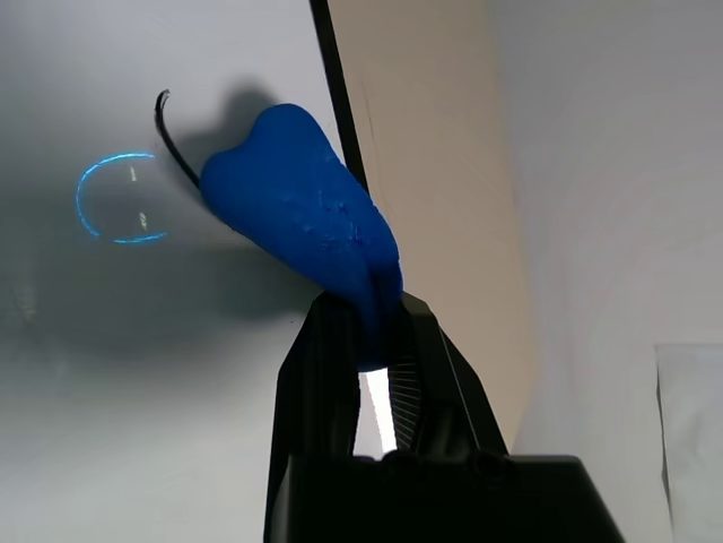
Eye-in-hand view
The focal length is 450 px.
Judging from the image, how far is the eraser at 298,208 from pixel 348,381?
Answer:
49 mm
Report the depth value at the eraser at 298,208.
Answer:
116 mm
Tell me which of pixel 487,438 and pixel 337,203 is more distant from the lens.
Answer:
pixel 337,203
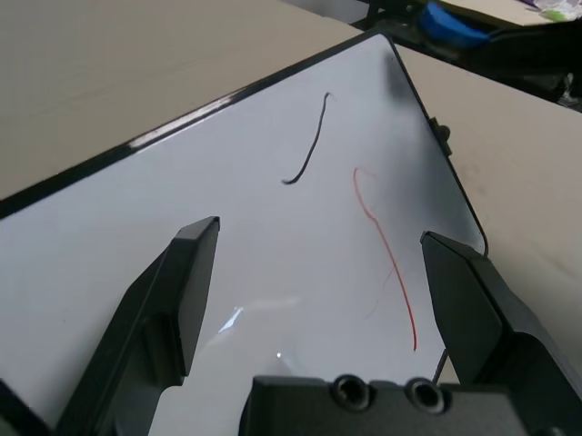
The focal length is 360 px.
Judging from the image, how far is pixel 28,194 from pixel 174,126?
Answer:
47 mm
Report the depth value at pixel 174,126.
Answer:
119 mm
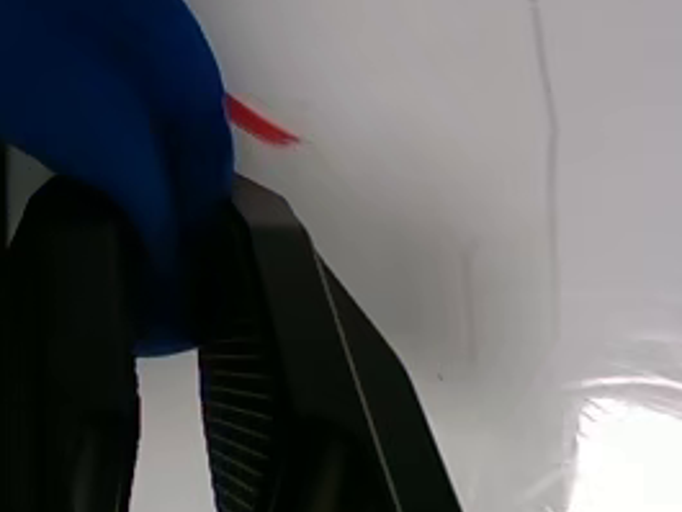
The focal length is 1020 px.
Judging from the image, how far is pixel 500,243 from the eraser at 1,21?
Answer:
85 mm
Report the depth value at the eraser at 1,21.
Answer:
109 mm
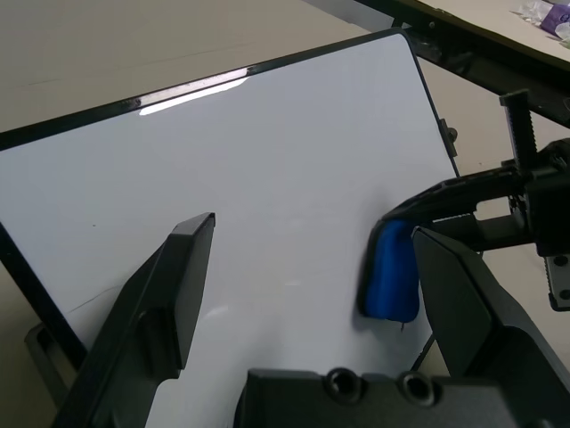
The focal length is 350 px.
Judging from the image, how far is pixel 521,202 from pixel 518,186?
Answer:
10 mm
Report the depth value at pixel 521,202.
Answer:
195 mm
